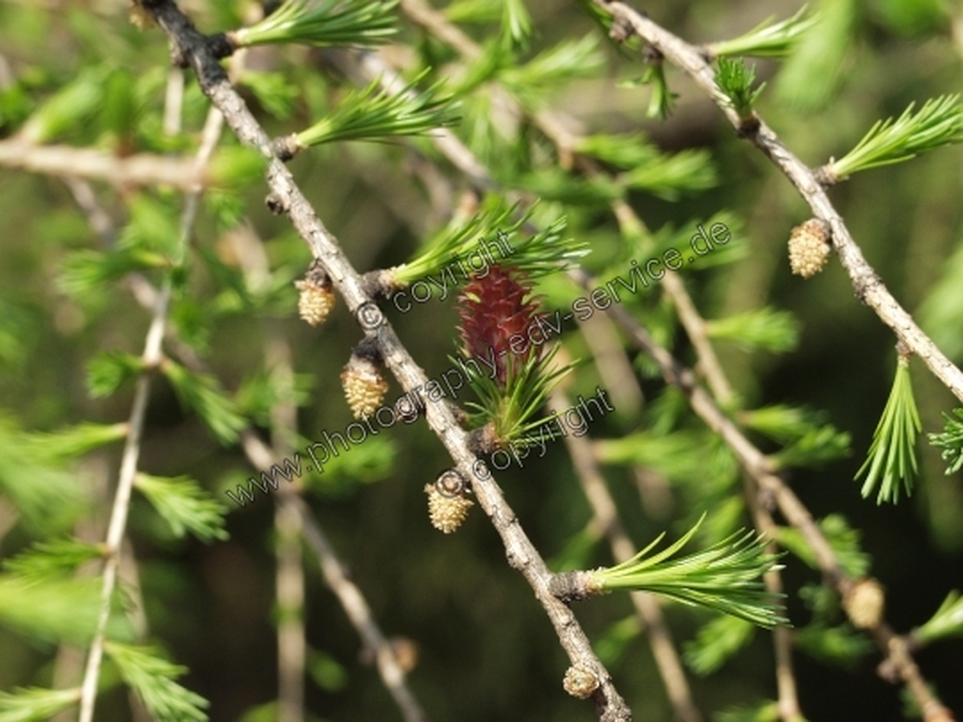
> Which is closer to the camera if you compare the thin twig seen at (773, 494) and the small cone on twig seen at (364, 380)?
A: the thin twig
B: the small cone on twig
B
> Would you say the conifer sprig seen at (701, 576) lies more than 9.2 centimetres from where the camera is?
A: No
B: Yes
B
> What's the camera's distance to the young cone seen at (500, 321)?
A: 63.2 centimetres
B: 12.4 centimetres
C: 36.7 centimetres
D: 21.3 centimetres
D
> Depth to the point at (719, 587), please.
A: 42.8 centimetres
B: 20.1 centimetres
C: 91.1 centimetres
B
> Camera distance of the point at (500, 409)?
A: 10.8 centimetres
B: 21.0 centimetres
C: 40.7 centimetres
D: 79.0 centimetres
B
> Please estimate how far the thin twig seen at (773, 494) lies from the young cone seen at (500, 321).
A: 6.8 centimetres
B: 9.6 centimetres
B
> Estimate depth: the point at (625, 576).
A: 11.2 centimetres
B: 20.6 centimetres
B
